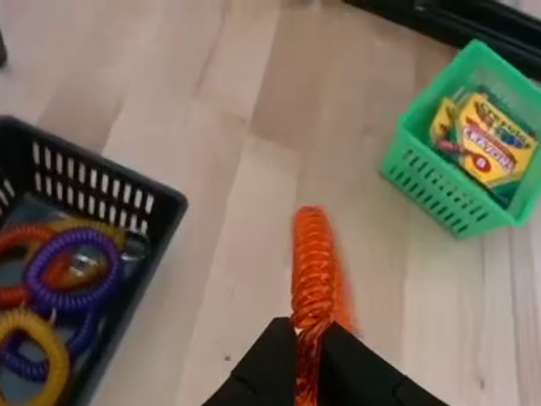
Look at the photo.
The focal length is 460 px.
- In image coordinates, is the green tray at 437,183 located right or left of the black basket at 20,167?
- Right.
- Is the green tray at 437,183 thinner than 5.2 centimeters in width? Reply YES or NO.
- NO.
